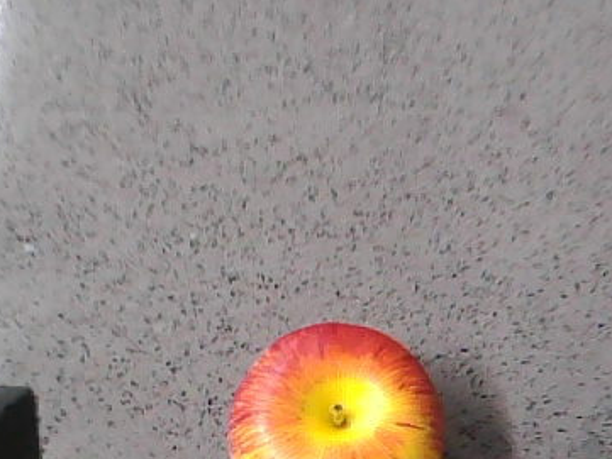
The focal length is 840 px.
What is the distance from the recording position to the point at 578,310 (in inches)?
13.48

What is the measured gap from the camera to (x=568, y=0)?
16.78 inches

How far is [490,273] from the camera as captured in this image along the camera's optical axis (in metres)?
0.353

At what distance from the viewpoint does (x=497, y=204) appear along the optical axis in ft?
1.214

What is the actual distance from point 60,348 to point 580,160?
9.54 inches

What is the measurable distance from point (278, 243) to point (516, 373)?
0.114 meters

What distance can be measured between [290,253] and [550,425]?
128 millimetres

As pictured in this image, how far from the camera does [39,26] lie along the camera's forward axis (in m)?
0.440

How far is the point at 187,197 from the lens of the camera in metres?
0.382

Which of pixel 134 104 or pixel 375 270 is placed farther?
pixel 134 104

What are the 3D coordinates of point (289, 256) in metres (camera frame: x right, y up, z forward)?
(-0.007, -0.012, 0.362)

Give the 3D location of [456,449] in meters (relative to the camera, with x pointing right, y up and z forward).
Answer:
(0.058, -0.085, 0.317)

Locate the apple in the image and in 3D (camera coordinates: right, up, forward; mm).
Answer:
(338,437), at (10, -65, 260)

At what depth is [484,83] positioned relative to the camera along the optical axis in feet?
1.324

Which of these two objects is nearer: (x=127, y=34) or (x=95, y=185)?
(x=95, y=185)

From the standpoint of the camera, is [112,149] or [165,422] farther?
[112,149]

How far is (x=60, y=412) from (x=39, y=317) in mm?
44

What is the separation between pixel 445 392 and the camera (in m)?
0.329
